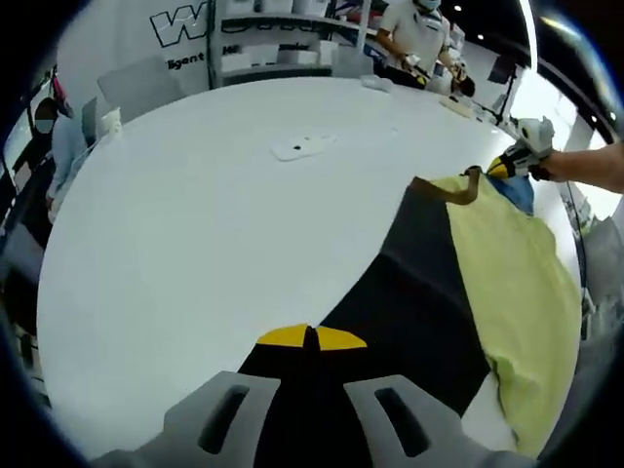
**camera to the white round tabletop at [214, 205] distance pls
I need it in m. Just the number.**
0.183

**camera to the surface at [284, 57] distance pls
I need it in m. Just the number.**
1.559

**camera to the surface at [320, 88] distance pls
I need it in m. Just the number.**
0.540

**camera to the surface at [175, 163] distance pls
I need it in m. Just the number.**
0.228

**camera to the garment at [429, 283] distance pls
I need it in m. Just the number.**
0.143

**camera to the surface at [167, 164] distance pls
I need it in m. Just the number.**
0.228

